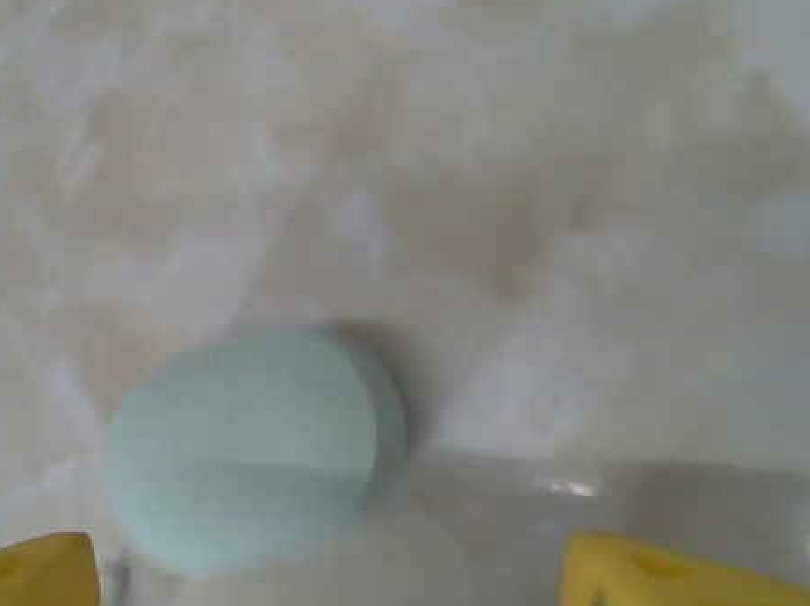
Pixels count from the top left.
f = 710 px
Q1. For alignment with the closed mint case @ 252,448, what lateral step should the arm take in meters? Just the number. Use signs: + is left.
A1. 0.013

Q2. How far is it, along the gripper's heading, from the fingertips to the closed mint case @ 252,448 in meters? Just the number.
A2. 0.034

